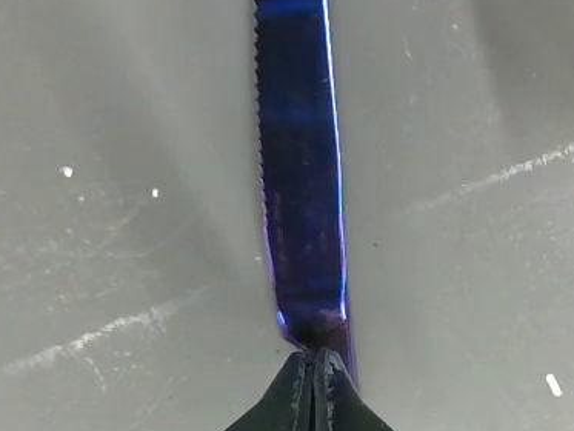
distance gripper fingertips→the dark blue knife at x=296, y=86? I need it in millimeters. Leave out the unit. 67
